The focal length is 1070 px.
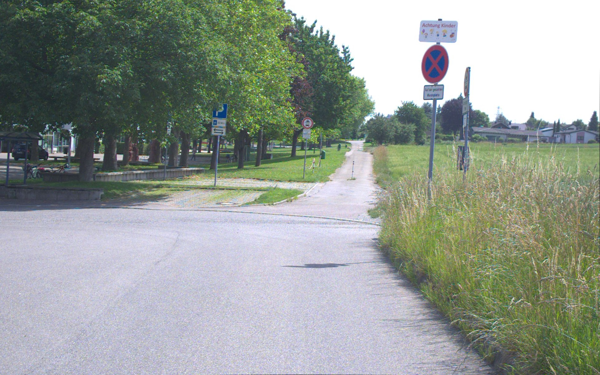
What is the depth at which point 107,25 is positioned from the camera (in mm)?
34851

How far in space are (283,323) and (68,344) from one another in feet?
6.73

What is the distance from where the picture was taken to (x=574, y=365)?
5.99 metres

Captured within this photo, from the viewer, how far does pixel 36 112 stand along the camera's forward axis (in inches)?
1460

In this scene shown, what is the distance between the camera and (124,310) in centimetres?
1090

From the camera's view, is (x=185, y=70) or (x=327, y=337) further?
(x=185, y=70)

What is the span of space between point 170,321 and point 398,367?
300 cm

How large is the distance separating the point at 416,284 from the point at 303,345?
4362 millimetres

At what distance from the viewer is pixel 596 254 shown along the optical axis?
22.5 feet

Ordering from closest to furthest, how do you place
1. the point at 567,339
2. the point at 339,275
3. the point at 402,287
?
the point at 567,339
the point at 402,287
the point at 339,275

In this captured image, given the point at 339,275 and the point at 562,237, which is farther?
the point at 339,275

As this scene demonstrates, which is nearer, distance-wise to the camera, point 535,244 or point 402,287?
point 535,244

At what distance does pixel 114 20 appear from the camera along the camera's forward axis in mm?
35751

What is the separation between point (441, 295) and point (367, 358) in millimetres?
2997

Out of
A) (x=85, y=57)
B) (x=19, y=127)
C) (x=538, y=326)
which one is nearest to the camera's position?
(x=538, y=326)

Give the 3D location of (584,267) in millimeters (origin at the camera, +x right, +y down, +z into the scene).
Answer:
(1727, 504, 6454)

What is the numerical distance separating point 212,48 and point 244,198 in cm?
566

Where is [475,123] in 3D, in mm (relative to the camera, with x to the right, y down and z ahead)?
(3552, -1198, 21442)

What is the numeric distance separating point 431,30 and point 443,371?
9.24 metres

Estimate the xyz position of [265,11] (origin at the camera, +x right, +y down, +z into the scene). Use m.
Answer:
(-1.54, -8.15, 50.97)

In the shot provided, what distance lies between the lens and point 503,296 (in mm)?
8752

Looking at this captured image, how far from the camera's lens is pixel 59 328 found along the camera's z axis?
977 cm

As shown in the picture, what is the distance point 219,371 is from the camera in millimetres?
7846
